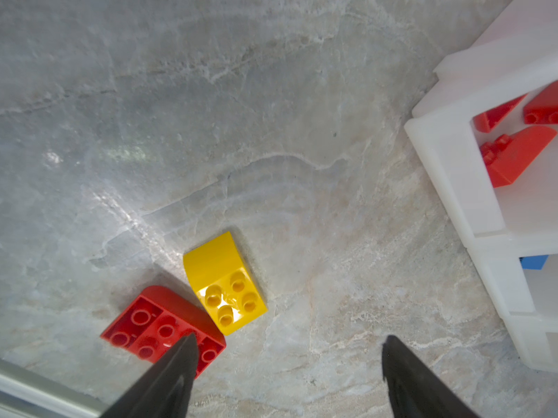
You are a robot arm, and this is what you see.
[INFO] nearest to cam (point (548, 353)|point (471, 18)): point (471, 18)
[INFO] far object point (65, 83) vs the red brick at pixel (148, 322): red brick at pixel (148, 322)
[INFO] point (471, 18) to the red brick at pixel (148, 322) straight line (inches): 11.0
[INFO] point (65, 83) distance from the yellow curved brick at pixel (224, 282) (inches): 4.7
